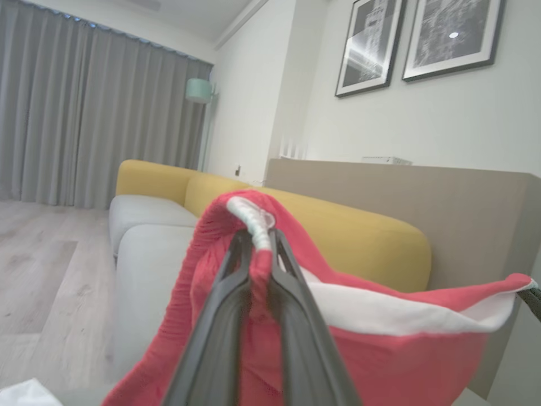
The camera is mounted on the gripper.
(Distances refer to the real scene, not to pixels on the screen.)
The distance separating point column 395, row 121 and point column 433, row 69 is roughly 283 millimeters.
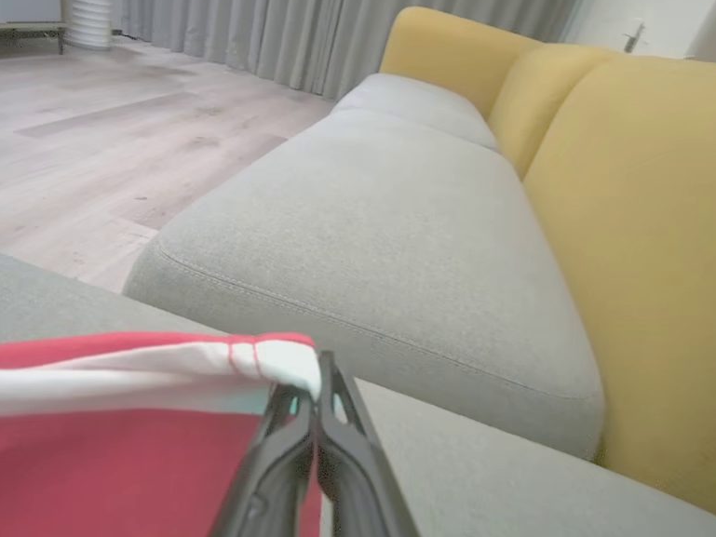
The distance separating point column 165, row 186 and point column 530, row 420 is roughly 1305 millimeters.
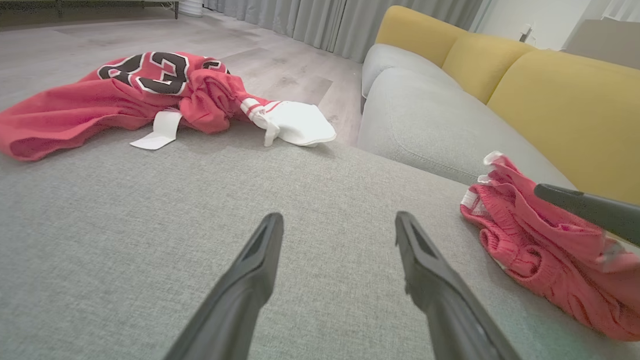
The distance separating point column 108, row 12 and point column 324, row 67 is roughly 1675 millimeters.
